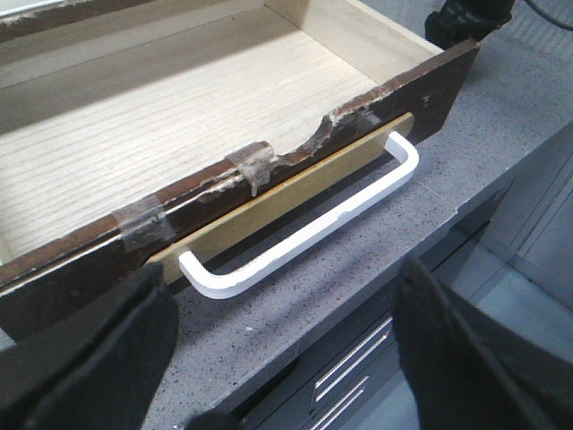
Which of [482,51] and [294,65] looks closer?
[294,65]

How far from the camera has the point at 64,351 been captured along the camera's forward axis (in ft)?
0.233

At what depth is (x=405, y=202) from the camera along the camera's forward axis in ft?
1.459

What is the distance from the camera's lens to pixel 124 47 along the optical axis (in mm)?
384

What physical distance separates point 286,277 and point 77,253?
0.757ft

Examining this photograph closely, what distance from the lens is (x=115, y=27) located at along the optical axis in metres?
0.366

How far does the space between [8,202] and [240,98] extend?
6.96 inches

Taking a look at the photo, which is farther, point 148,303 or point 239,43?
point 239,43

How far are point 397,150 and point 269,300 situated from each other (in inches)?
6.70

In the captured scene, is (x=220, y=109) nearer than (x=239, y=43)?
Yes

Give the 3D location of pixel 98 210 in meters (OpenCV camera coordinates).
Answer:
(-0.118, 0.010, 0.277)

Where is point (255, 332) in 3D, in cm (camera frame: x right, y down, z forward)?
(-2.5, 11.1, 35.4)

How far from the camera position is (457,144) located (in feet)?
1.625

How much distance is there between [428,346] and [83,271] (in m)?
0.146

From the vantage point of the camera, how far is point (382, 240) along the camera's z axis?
41.6cm

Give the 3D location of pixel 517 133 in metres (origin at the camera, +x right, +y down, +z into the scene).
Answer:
(0.265, -0.070, 0.508)

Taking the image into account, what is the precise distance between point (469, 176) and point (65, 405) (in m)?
0.460

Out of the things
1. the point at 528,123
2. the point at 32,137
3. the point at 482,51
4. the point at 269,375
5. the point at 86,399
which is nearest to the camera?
the point at 86,399

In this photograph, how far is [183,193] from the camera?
0.657ft

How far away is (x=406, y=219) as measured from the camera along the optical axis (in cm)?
43.2

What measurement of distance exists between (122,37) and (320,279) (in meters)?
0.269

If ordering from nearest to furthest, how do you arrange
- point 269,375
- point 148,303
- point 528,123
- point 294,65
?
point 148,303 < point 269,375 < point 294,65 < point 528,123

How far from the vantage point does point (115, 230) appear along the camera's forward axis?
0.185 m
